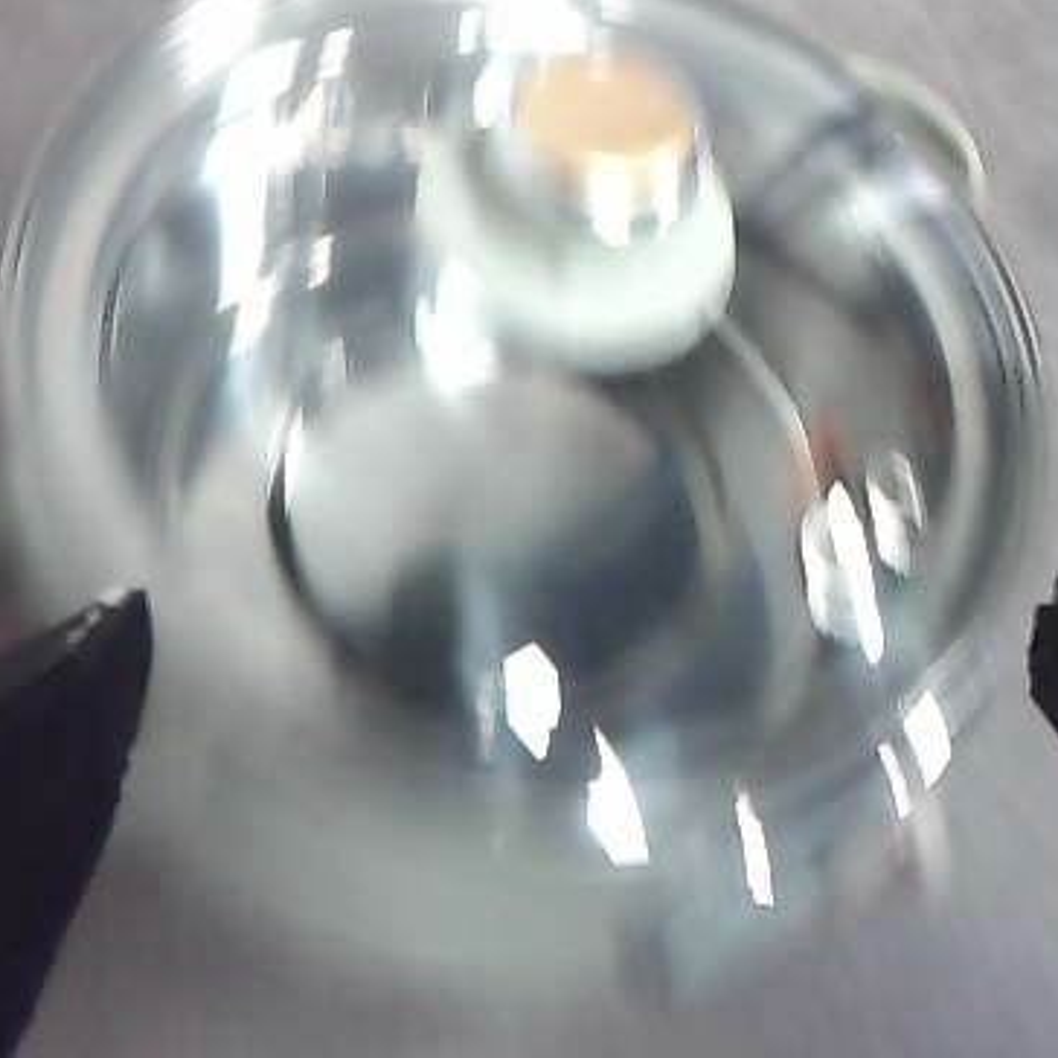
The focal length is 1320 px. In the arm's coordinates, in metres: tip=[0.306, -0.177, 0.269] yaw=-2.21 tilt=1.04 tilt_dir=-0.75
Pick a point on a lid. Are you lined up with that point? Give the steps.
Lid: pixel (434, 518)
Where the gripper would land if it went straight down: below the image
Offset right in the image ≈ -0.010 m
Offset up in the image ≈ 0.151 m
Image right, in the arm's axes = (cos(yaw), sin(yaw)) = (cos(-2.21), sin(-2.21)) = (-0.597, -0.803)
Image up, in the arm's axes = (-sin(yaw), cos(yaw)) = (0.803, -0.597)
Move = offset right × image right + offset up × image up = -0.010 × (-0.597, -0.803) + 0.151 × (0.803, -0.597) = (0.127, -0.082) m
New position = tip + move = (0.306, -0.177) + (0.127, -0.082) = (0.433, -0.259) m
Distance to move = √(0.127² + (-0.082)²) = 0.151 m
Lined up (within 0.02 m)? 0.151 ≥ 0.02, so no
